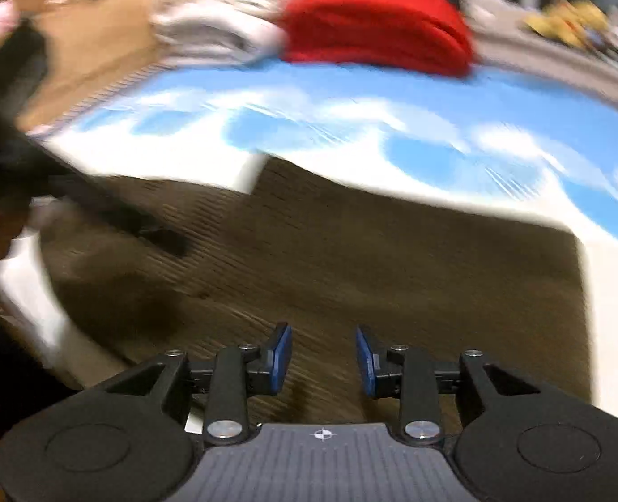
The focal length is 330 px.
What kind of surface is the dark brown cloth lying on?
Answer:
It is lying on a blue and white patterned sheet.
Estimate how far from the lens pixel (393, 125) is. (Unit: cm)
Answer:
55 cm
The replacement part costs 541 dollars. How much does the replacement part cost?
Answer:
541 dollars
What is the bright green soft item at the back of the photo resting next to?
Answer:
It's red, not green; it's next to something white.
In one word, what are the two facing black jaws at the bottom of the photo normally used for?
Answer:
Gripping
